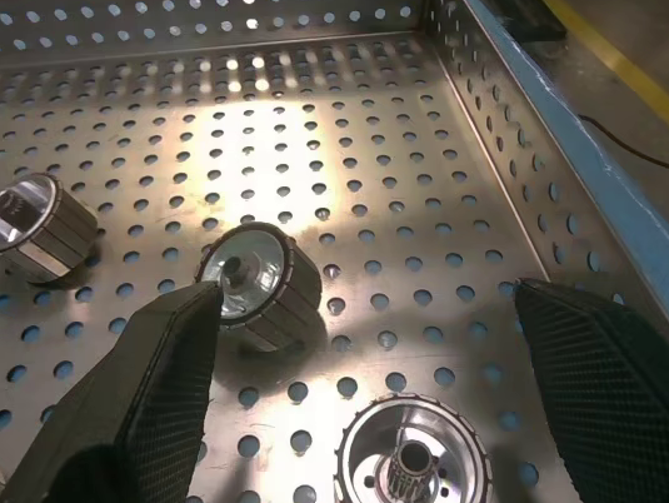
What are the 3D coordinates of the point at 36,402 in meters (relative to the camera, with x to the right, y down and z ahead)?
(-0.092, 0.047, 0.145)

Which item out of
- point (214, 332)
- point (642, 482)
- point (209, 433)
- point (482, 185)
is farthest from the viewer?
point (482, 185)

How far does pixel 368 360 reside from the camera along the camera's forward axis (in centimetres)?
15.2

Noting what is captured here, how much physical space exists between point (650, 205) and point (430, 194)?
0.255ft

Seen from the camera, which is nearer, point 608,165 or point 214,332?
point 214,332

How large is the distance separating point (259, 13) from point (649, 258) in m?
0.23

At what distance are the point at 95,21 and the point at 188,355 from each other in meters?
0.26

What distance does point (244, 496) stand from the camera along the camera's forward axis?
0.417ft

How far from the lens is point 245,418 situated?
0.464ft

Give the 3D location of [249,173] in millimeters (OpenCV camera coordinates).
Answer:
(-37, -34, 212)

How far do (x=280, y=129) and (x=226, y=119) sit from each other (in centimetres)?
2.8

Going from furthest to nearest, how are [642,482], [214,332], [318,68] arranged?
[318,68] → [214,332] → [642,482]

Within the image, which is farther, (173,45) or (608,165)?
(173,45)

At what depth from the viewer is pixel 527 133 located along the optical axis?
0.596 feet

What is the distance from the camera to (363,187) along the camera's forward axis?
0.664 ft

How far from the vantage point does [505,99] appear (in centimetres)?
19.6

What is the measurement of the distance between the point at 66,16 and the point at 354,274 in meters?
0.23

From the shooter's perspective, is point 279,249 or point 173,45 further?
point 173,45

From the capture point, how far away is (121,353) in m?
0.07

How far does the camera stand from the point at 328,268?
6.92 inches

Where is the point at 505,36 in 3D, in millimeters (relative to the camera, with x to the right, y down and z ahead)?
(89, -112, 256)

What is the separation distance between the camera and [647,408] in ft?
0.21

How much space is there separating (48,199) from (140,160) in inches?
2.22
